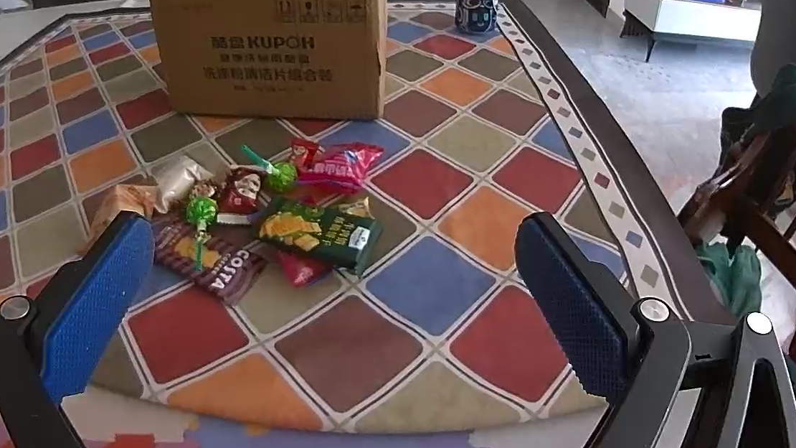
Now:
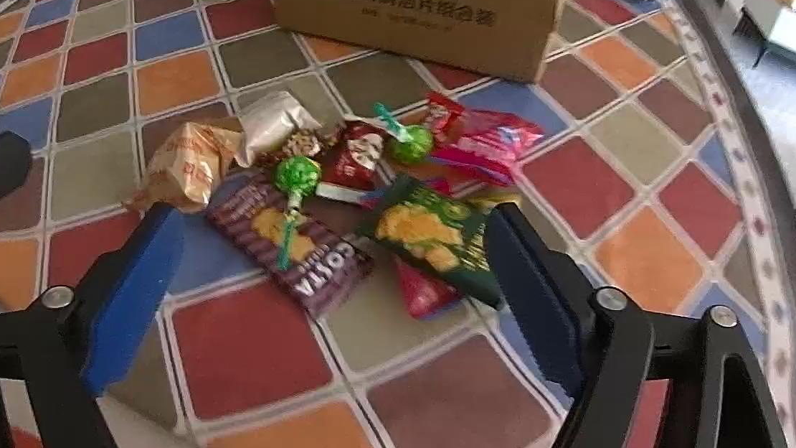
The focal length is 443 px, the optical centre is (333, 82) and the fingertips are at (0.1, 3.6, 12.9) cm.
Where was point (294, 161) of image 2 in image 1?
[196, 200]
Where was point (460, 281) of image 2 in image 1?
[324, 255]
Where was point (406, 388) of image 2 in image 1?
[303, 337]
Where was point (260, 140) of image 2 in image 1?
[171, 192]
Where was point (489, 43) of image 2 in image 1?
[333, 94]
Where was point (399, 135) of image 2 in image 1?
[267, 169]
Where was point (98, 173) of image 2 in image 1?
[54, 239]
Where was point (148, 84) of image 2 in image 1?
[79, 170]
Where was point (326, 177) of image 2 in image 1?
[222, 209]
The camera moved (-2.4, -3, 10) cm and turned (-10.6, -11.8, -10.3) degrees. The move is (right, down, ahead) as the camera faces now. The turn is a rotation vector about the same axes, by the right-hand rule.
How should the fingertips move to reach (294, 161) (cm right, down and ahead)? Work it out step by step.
Same point in image 1: (196, 200)
Lens distortion: too large to triangulate
Depth: about 24.8 cm
Right of the camera = (x - centre x) * depth / focal length = (294 - 333) * 24.8 / 443 = -2.2 cm
Down from the camera = (y - centre y) * depth / focal length = (161 - 82) * 24.8 / 443 = 4.4 cm
From the fingertips = (right, down, depth) - fingertips = (-2.2, 4.4, 24.8) - (0.1, 3.6, 12.9) = (-2.3, 0.8, 11.9) cm
Is that point where the fingertips would close? no
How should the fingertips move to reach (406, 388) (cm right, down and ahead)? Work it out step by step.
Same point in image 1: (303, 337)
Lens distortion: too large to triangulate
Depth: about 16.5 cm
Right of the camera: about 3.3 cm
Down from the camera: about 13.9 cm
From the fingertips = (right, down, depth) - fingertips = (3.3, 13.9, 16.5) - (0.1, 3.6, 12.9) = (3.2, 10.3, 3.6) cm
Is that point where the fingertips would close? no
